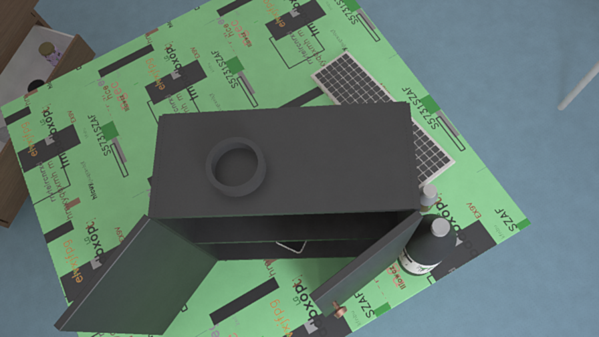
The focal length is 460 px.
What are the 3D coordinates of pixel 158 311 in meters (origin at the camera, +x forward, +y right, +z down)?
(0.973, -0.300, 0.303)

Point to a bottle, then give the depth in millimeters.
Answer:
(428, 245), 837 millimeters

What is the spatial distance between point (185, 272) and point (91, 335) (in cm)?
32.3

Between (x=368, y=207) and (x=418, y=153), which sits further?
(x=418, y=153)

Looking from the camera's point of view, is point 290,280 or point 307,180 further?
point 290,280

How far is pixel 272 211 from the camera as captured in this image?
0.722m

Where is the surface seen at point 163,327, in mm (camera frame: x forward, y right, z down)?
(1052, -312, 364)

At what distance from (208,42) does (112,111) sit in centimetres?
34.2

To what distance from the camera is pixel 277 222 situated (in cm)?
92.6

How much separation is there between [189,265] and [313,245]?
11.70 inches

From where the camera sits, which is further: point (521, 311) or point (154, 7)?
point (154, 7)

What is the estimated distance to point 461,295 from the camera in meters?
1.768

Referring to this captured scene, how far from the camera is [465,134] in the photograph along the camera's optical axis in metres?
2.002

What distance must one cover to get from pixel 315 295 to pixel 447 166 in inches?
24.31

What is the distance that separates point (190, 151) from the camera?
0.772 metres

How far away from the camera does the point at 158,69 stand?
1346 millimetres

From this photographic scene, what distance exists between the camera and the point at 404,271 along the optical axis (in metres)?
1.075

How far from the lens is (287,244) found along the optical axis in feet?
3.632
